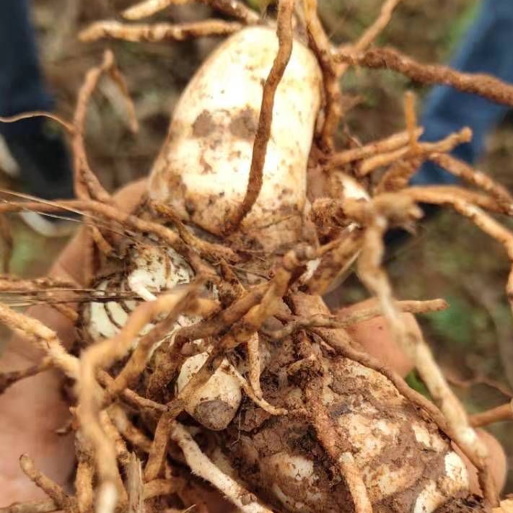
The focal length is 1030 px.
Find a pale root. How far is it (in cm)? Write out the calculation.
Pixel: (230, 138)
Edge pixels: (218, 234), (265, 27)
Apparent span = √((265 − 218)² + (234 − 27)²) = 212 px
Physical span ≈ 4.8 cm
Distance from the camera = focal length × physical span ÷ apparent span = 1030 × 4.8 ÷ 212 = 23.3 cm
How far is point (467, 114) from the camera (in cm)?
33.4
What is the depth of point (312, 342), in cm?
22.2
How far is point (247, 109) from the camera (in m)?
0.23
